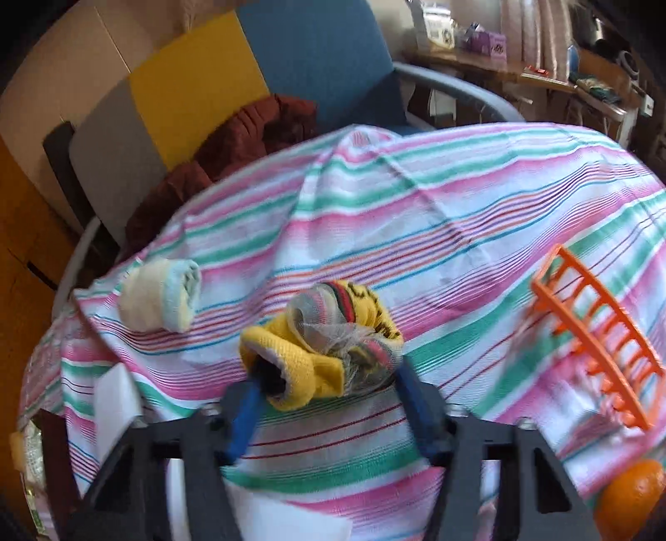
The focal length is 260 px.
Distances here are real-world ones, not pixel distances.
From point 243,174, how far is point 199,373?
0.872 ft

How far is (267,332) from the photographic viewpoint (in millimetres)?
99

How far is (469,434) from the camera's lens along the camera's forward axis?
0.061m

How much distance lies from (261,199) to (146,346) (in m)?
0.173

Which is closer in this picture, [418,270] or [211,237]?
[418,270]

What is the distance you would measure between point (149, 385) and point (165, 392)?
0.013m

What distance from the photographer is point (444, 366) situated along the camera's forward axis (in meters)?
0.124

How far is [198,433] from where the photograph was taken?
0.063 m

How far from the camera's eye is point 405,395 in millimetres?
93

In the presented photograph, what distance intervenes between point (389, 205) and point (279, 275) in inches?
4.00

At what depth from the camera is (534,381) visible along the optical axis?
0.102 metres

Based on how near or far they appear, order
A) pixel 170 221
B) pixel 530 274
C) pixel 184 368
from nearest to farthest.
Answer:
pixel 530 274 < pixel 184 368 < pixel 170 221

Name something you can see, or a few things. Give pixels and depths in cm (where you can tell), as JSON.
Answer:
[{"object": "orange fruit", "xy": [633, 500]}, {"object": "cream rolled sock", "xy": [160, 296], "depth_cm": 15.6}, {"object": "yellow rolled sock", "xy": [329, 358], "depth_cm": 9.8}, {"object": "orange basket", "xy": [600, 333]}]

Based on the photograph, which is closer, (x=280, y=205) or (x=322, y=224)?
(x=322, y=224)

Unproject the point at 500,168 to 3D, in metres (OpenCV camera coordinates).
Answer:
(0.165, -0.121, 0.190)

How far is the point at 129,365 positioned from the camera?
13.8cm

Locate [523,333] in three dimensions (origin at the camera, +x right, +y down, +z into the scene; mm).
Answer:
(111, 24, 117)

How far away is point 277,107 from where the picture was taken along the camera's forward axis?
459mm
